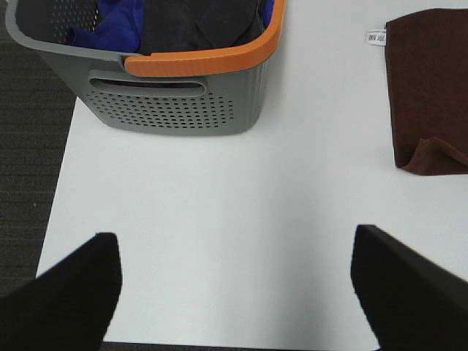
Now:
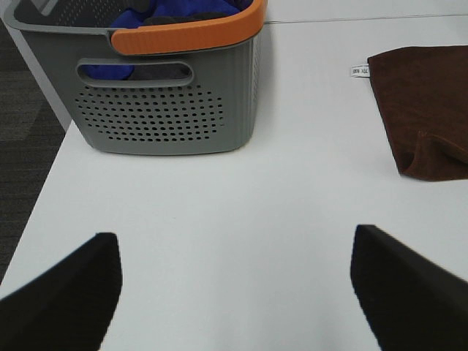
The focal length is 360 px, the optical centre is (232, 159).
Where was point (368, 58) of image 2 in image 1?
[387, 23]
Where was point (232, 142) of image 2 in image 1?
[240, 128]
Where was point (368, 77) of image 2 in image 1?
[383, 46]
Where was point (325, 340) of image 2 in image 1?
[310, 319]
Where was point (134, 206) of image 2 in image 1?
[149, 189]
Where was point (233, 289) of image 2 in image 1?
[238, 272]
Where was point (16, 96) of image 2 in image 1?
out of view
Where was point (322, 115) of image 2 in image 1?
[330, 93]
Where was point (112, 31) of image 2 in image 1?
[125, 57]
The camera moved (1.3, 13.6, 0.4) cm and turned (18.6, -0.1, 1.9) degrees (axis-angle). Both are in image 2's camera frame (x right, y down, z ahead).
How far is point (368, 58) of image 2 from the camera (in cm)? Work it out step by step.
In image 1: (387, 23)
Lens distortion: small
Without the rotation = (387, 23) rotated by (-18.6, 0.1, -1.9) degrees = (375, 141)
Parallax in y = 141 - 58 = 83 px
Pixels from centre = 141 - 159 = -18 px
Depth = (focal length * move down - pixels from centre * move ahead) / parallax = (360 * 13.6 - (-18) * 0.4) / 83 = (4896 - (-7.2)) / 83 = 4903.2 / 83 = 59.1 cm
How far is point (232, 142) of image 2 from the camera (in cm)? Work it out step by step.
In image 1: (240, 128)
Lens distortion: small
Without the rotation = (240, 128) rotated by (-18.6, 0.1, -1.9) degrees = (242, 246)
Parallax in y = 246 - 142 = 104 px
Pixels from centre = 246 - 159 = 87 px
Depth = (focal length * move down - pixels from centre * move ahead) / parallax = (360 * 13.6 - 87 * 0.4) / 104 = (4896 - 34.8) / 104 = 4861.2 / 104 = 46.7 cm
